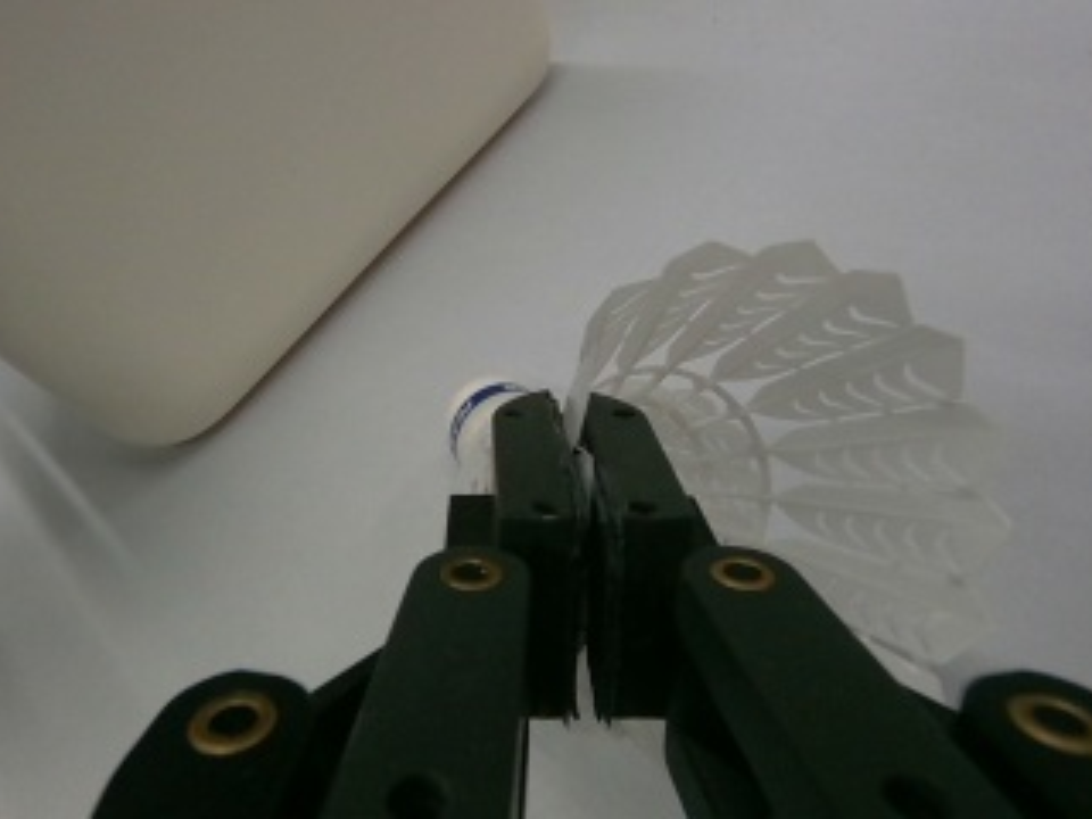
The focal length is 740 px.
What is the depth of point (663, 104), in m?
0.272
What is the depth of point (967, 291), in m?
0.169
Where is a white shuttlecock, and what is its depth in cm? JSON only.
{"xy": [779, 366], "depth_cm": 15.0}
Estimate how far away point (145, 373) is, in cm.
23.0
